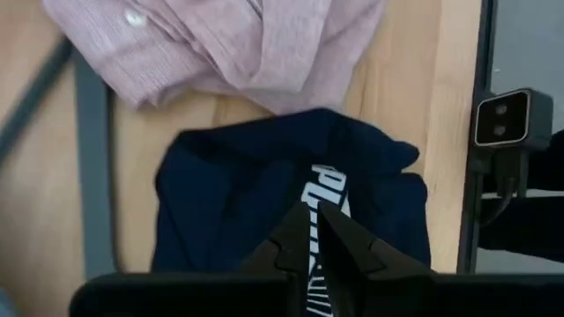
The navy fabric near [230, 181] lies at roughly 18.8 centimetres from the camera.
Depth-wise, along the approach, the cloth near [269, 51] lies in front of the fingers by 9.0 centimetres.
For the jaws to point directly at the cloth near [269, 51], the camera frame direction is up.
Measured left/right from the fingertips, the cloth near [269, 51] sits 2.0 centimetres to the left.
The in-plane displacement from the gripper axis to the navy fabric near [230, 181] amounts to 4.6 centimetres to the left and 2.1 centimetres down.
